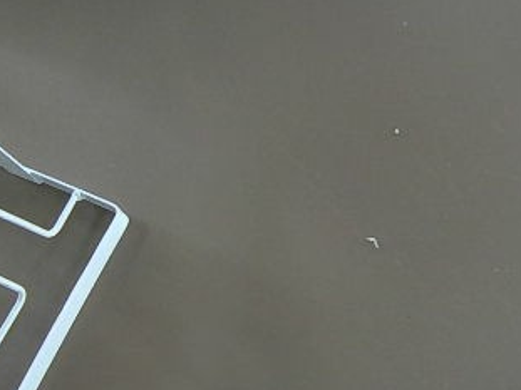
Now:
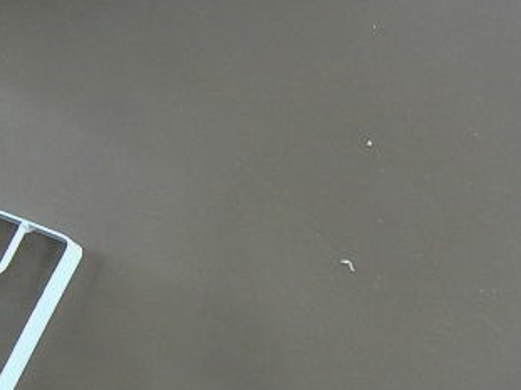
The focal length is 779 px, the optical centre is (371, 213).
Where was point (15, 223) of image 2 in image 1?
[68, 191]
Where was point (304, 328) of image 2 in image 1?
[330, 298]
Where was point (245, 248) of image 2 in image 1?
[279, 223]
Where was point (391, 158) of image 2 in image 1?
[416, 145]
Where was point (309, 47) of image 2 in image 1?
[343, 40]
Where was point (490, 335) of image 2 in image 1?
[502, 311]
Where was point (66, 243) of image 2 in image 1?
[114, 212]
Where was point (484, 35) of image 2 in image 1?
[507, 35]
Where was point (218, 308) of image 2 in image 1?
[252, 277]
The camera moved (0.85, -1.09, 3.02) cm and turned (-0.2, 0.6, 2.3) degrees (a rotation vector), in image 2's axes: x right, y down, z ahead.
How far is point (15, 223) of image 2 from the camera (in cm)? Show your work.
In image 1: (68, 191)
Lens distortion: small
Corrected for the turn = (68, 191) rotated by (0.2, -0.6, -2.3) degrees = (58, 201)
Shift in x = 58 - 15 = 43 px
Pixels from centre = 58 - 371 = -313 px
Depth = (focal length × move right - pixels from centre × move ahead) / shift = (779 × 0.85 - (-313) × 3.02) / 43 = (662.15 - (-945.26)) / 43 = 1607.41 / 43 = 37.4 cm
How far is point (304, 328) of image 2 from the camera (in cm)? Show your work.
In image 1: (330, 298)
Lens distortion: small
Corrected for the turn = (330, 298) rotated by (0.2, -0.6, -2.3) degrees = (325, 297)
Shift in y = 297 - 328 = -31 px
Pixels from centre = 297 - 213 = 84 px
Depth = (focal length × move down - pixels from centre × move ahead) / shift = (779 × (-1.09) - 84 × 3.02) / (-31) = (-849.11 - 253.68) / (-31) = -1102.79 / (-31) = 35.6 cm
